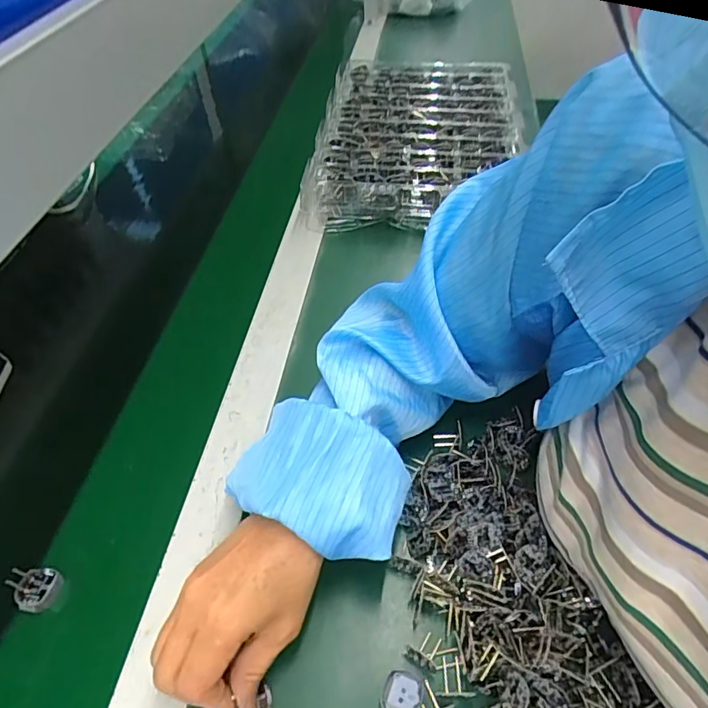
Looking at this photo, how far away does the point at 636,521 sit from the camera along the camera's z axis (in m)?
0.266

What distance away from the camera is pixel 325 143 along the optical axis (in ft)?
2.158

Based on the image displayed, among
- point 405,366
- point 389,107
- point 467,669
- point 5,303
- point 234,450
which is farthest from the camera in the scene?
point 389,107

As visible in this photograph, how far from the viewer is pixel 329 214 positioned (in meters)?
0.629

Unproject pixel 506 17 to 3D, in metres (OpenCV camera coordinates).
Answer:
(0.324, -0.714, 1.070)

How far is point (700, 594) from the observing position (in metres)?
0.258

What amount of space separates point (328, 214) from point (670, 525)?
1.622 feet

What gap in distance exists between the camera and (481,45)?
1.043 m

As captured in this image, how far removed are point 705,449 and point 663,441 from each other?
1.7 cm

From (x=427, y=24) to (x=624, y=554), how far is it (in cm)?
116.6

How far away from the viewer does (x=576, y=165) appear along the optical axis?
0.820 feet

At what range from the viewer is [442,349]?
380 mm

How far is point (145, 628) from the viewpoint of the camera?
1.124ft

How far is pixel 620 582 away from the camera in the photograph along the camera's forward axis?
0.938 ft

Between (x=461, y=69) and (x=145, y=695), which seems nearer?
(x=145, y=695)

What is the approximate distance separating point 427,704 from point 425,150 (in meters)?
0.599

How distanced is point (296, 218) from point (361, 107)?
0.248 meters

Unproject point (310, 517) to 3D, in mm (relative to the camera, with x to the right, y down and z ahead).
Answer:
(-26, 100, 307)

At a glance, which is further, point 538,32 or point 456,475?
point 538,32

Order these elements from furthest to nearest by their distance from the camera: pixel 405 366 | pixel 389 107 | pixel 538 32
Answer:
pixel 538 32
pixel 389 107
pixel 405 366

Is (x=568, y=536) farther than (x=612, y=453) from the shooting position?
Yes

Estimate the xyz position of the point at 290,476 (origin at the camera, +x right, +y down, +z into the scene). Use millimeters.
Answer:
(-40, 78, 319)

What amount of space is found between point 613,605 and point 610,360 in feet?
0.500
